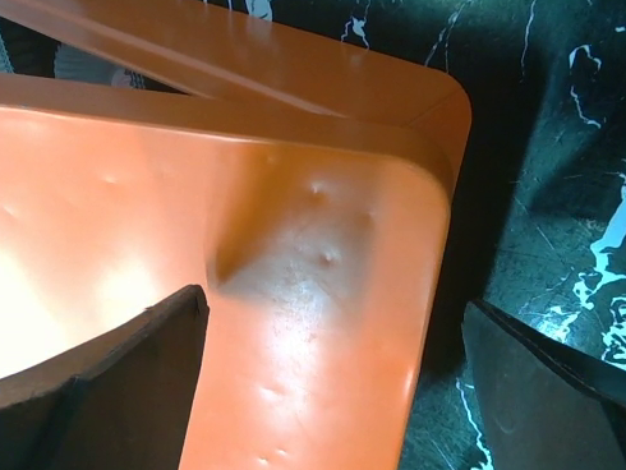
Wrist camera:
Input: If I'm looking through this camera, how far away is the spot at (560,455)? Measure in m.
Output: It's 0.081 m away.
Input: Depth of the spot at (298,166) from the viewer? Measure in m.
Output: 0.118 m.
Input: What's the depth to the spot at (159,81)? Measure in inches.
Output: It's 5.9 in away.
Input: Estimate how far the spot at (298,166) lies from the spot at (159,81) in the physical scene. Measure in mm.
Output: The distance is about 61 mm.
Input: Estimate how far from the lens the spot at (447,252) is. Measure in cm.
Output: Looks like 19.2 cm.
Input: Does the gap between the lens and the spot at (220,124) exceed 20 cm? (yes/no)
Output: no
